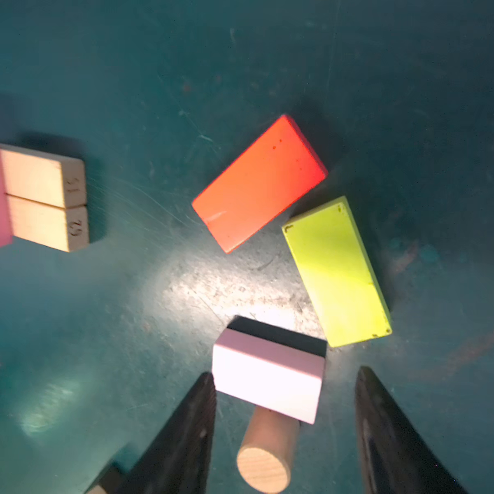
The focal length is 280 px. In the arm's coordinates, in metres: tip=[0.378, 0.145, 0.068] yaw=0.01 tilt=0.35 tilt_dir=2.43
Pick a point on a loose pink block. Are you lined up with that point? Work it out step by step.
Loose pink block: pixel (268, 376)
Spot straight below the gripper: (302, 302)
Gap right in the image: about -0.015 m
Gap up in the image: about -0.035 m
Image right, in the arm's axes = (cos(yaw), sin(yaw)) = (cos(0.01), sin(0.01)) = (1.000, 0.010)
Image up, in the arm's axes = (-sin(yaw), cos(yaw)) = (-0.010, 1.000)
Move = gap right * image right + gap up * image up = -0.015 * (1.000, 0.010) + (-0.035) * (-0.010, 1.000) = (-0.015, -0.035) m
Target = tip + move = (0.378, 0.145) + (-0.015, -0.035) = (0.363, 0.110) m
Distance to move = sqrt((-0.015)^2 + (-0.035)^2) = 0.038 m
Lined up (within 0.02 m)? 0.038 >= 0.02, so no
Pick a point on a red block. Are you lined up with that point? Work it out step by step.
Red block: pixel (259, 183)
Spot straight below the gripper: (302, 302)
Gap right in the image: about -0.017 m
Gap up in the image: about 0.059 m
Image right, in the arm's axes = (cos(yaw), sin(yaw)) = (cos(0.01), sin(0.01)) = (1.000, 0.010)
Image up, in the arm's axes = (-sin(yaw), cos(yaw)) = (-0.010, 1.000)
Move = gap right * image right + gap up * image up = -0.017 * (1.000, 0.010) + 0.059 * (-0.010, 1.000) = (-0.018, 0.059) m
Target = tip + move = (0.378, 0.145) + (-0.018, 0.059) = (0.360, 0.204) m
Distance to move = sqrt((-0.018)^2 + 0.059^2) = 0.062 m
Lined up (within 0.02 m)? 0.062 >= 0.02, so no
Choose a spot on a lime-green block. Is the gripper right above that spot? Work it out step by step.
Lime-green block: pixel (338, 274)
Spot straight below the gripper: (302, 302)
Gap right in the image: about 0.018 m
Gap up in the image: about 0.023 m
Image right, in the arm's axes = (cos(yaw), sin(yaw)) = (cos(0.01), sin(0.01)) = (1.000, 0.010)
Image up, in the arm's axes = (-sin(yaw), cos(yaw)) = (-0.010, 1.000)
Move = gap right * image right + gap up * image up = 0.018 * (1.000, 0.010) + 0.023 * (-0.010, 1.000) = (0.018, 0.023) m
Target = tip + move = (0.378, 0.145) + (0.018, 0.023) = (0.396, 0.168) m
Distance to move = sqrt(0.018^2 + 0.023^2) = 0.029 m
Lined up (within 0.02 m)? 0.029 >= 0.02, so no
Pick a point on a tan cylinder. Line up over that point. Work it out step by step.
Tan cylinder: pixel (266, 457)
Spot straight below the gripper: (302, 302)
Gap right in the image: about -0.013 m
Gap up in the image: about -0.069 m
Image right, in the arm's axes = (cos(yaw), sin(yaw)) = (cos(0.01), sin(0.01)) = (1.000, 0.010)
Image up, in the arm's axes = (-sin(yaw), cos(yaw)) = (-0.010, 1.000)
Move = gap right * image right + gap up * image up = -0.013 * (1.000, 0.010) + (-0.069) * (-0.010, 1.000) = (-0.012, -0.069) m
Target = tip + move = (0.378, 0.145) + (-0.012, -0.069) = (0.366, 0.076) m
Distance to move = sqrt((-0.012)^2 + (-0.069)^2) = 0.070 m
Lined up before moving (within 0.02 m)? 0.070 >= 0.02, so no
